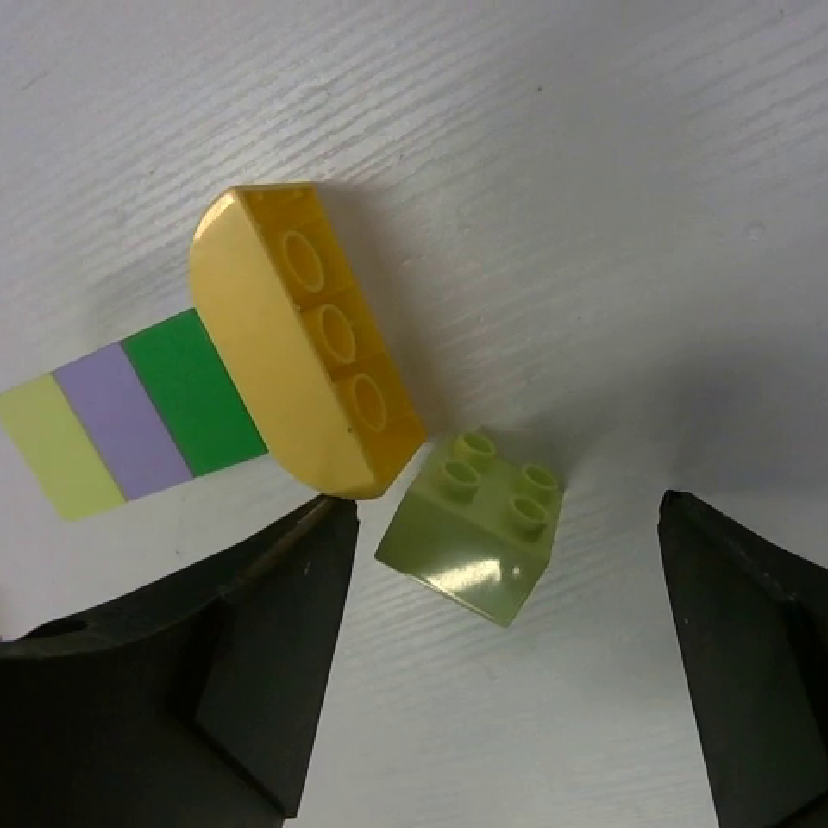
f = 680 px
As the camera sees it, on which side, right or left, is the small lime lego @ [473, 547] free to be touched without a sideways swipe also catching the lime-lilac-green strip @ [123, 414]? right
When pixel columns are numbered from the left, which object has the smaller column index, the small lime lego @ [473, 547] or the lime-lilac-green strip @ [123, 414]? the lime-lilac-green strip
